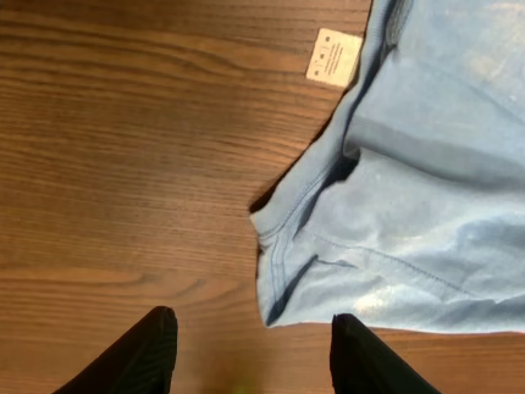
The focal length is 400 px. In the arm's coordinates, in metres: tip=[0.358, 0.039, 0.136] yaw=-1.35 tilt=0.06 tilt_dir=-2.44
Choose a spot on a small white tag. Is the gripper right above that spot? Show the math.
Small white tag: at (337, 45)
Spot straight below the gripper: (249, 121)
Error right in the picture ≈ 0.045 m
Error up in the picture ≈ 0.041 m
Picture right, in the arm's axes = (cos(yaw), sin(yaw)) = (cos(-1.35), sin(-1.35)) = (0.219, -0.976)
Picture up, in the arm's axes = (-sin(yaw), cos(yaw)) = (0.976, 0.219)
Move = error right × picture right + error up × picture up = 0.045 × (0.219, -0.976) + 0.041 × (0.976, 0.219) = (0.050, -0.035) m
Target = tip + move = (0.358, 0.039) + (0.050, -0.035) = (0.408, 0.004) m
Distance to move = √(0.050² + (-0.035)²) = 0.061 m
Lined up (within 0.02 m)? 0.061 ≥ 0.02, so no
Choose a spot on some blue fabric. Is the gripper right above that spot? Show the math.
Blue fabric: at (473, 236)
Spot straight below the gripper: (249, 121)
Error right in the picture ≈ 0.152 m
Error up in the picture ≈ -0.081 m
Picture right, in the arm's axes = (cos(yaw), sin(yaw)) = (cos(-1.35), sin(-1.35)) = (0.219, -0.976)
Picture up, in the arm's axes = (-sin(yaw), cos(yaw)) = (0.976, 0.219)
Move = error right × picture right + error up × picture up = 0.152 × (0.219, -0.976) + (-0.081) × (0.976, 0.219) = (-0.046, -0.166) m
Target = tip + move = (0.358, 0.039) + (-0.046, -0.166) = (0.312, -0.127) m
Distance to move = √((-0.046)² + (-0.166)²) = 0.172 m
Lined up (within 0.02 m)? 0.172 ≥ 0.02, so no
